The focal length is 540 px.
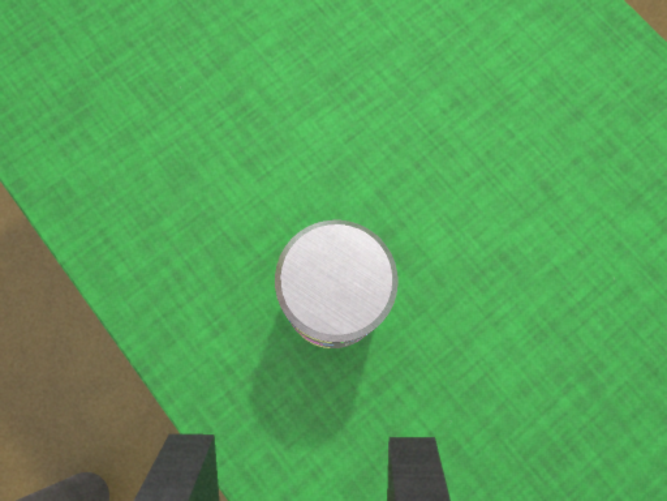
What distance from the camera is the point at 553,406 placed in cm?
41.4

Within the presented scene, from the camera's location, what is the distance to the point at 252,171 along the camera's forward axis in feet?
1.473

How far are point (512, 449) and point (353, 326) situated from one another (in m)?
0.186

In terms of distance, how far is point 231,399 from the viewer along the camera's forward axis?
0.410 meters

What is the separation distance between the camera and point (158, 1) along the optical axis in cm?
48.1

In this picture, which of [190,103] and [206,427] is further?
[190,103]

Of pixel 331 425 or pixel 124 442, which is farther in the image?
pixel 124 442

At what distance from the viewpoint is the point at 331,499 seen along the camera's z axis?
39.7cm

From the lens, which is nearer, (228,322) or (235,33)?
(228,322)

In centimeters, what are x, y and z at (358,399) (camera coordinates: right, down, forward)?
(1.9, 11.4, 41.2)

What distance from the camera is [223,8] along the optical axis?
1.578 feet

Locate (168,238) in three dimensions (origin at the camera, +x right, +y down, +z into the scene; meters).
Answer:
(-0.133, -0.010, 0.436)

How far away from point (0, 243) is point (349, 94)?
91.1 centimetres

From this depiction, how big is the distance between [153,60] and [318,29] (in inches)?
5.78

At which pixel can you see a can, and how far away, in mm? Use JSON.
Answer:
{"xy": [335, 282], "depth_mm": 320}

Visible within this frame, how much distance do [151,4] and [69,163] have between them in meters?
0.161

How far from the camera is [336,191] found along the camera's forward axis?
1.467ft

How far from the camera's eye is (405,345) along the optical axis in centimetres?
42.1
